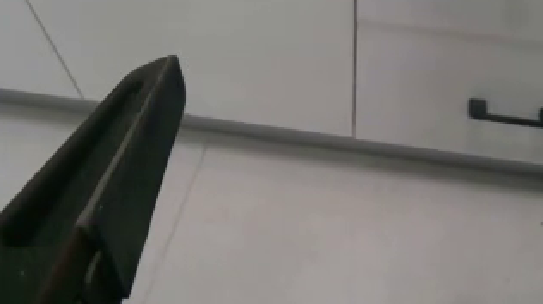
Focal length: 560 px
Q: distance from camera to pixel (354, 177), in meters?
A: 0.818 m
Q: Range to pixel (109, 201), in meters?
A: 0.093 m
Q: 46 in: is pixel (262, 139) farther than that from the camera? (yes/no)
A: no
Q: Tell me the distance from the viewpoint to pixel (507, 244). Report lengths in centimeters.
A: 74.3 cm
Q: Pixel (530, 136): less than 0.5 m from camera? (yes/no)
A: no
